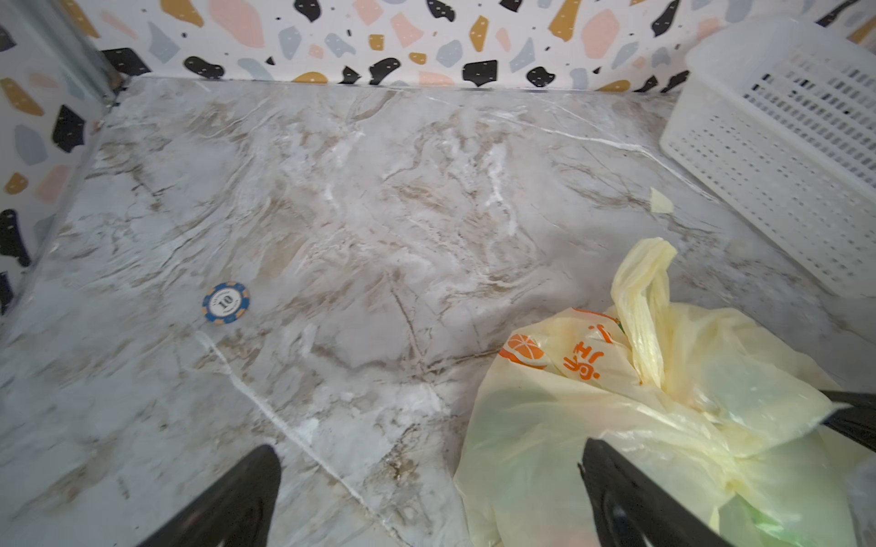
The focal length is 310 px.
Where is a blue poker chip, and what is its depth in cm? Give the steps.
Location: (226, 302)
Edges: (202, 303), (249, 303)
Span in pixels = 249 - 202 = 47 px
Physical span ≈ 4.2 cm
Depth = focal length * physical span / span in pixels = 310 * 4.2 / 47 = 27.7 cm
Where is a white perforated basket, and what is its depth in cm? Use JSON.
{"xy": [781, 156], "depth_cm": 32.0}
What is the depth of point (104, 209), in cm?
32.2
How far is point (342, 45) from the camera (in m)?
0.426
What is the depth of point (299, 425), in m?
0.256
